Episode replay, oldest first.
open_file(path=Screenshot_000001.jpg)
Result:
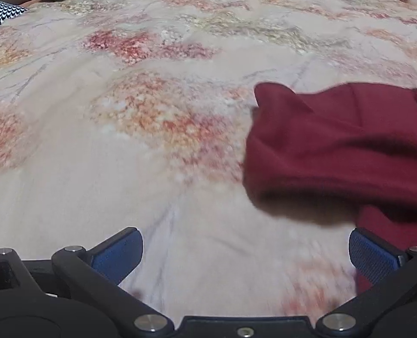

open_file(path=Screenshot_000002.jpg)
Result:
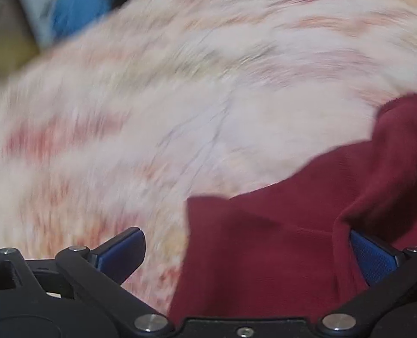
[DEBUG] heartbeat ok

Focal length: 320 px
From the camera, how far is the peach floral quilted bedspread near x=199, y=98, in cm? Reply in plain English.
Measured from the camera, the peach floral quilted bedspread near x=199, y=98 is 38.9 cm away.
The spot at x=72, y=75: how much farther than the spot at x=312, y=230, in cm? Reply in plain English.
Measured from the camera, the spot at x=72, y=75 sits behind the spot at x=312, y=230 by 48.5 cm.
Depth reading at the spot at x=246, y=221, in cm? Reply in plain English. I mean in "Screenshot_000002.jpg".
The camera is separated from the spot at x=246, y=221 by 18.0 cm.
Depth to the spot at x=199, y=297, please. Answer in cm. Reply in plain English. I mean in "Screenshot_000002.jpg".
The distance from the camera to the spot at x=199, y=297 is 14.8 cm.
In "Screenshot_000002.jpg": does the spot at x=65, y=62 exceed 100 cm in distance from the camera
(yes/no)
no
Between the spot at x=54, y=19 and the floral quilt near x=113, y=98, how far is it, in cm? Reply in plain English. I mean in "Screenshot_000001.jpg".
From the floral quilt near x=113, y=98 to the spot at x=54, y=19 it is 44.9 cm.
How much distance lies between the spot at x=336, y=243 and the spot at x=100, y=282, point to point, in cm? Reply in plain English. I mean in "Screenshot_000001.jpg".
distance from the spot at x=336, y=243 to the spot at x=100, y=282 is roughly 15.9 cm
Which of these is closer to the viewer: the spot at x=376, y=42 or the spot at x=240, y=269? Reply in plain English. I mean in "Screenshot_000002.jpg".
Between the spot at x=240, y=269 and the spot at x=376, y=42, the nearer to the camera turns out to be the spot at x=240, y=269.
